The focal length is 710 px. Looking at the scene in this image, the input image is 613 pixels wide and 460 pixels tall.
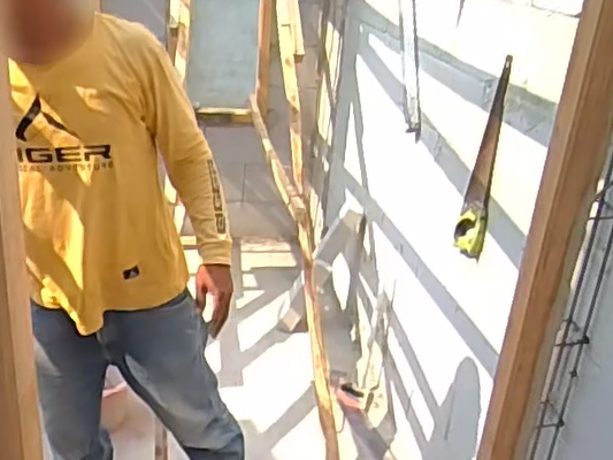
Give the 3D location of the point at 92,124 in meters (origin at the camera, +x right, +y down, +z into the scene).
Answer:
(-0.388, -0.191, 1.274)

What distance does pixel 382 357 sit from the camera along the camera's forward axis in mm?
2452

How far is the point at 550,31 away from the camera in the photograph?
154.0cm

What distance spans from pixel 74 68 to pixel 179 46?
1256mm

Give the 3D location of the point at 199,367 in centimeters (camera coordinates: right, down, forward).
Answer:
(-24.4, 31.4, 161.1)

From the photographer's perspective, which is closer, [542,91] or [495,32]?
[542,91]

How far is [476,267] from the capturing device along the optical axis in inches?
71.15

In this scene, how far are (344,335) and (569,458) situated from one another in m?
1.413

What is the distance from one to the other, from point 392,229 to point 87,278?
1309 millimetres

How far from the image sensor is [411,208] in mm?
2266

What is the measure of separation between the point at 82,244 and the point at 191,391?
1.483 feet

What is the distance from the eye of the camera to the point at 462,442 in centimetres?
188.4

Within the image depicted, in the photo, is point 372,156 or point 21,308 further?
point 372,156

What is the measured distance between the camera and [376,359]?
8.126 feet

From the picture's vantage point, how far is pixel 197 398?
1601mm

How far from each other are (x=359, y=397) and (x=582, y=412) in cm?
115.1

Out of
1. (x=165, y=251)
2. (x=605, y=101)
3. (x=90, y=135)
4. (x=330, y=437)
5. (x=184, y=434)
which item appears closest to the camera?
(x=605, y=101)

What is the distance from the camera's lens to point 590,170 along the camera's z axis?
0.920 metres

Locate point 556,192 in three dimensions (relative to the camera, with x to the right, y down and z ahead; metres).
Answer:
(0.336, -0.050, 0.969)

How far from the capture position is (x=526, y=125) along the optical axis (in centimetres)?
161.9

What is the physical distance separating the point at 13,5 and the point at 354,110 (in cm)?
178.7

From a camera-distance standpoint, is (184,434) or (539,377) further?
(184,434)

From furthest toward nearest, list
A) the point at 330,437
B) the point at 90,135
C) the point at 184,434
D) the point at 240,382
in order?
1. the point at 240,382
2. the point at 330,437
3. the point at 184,434
4. the point at 90,135
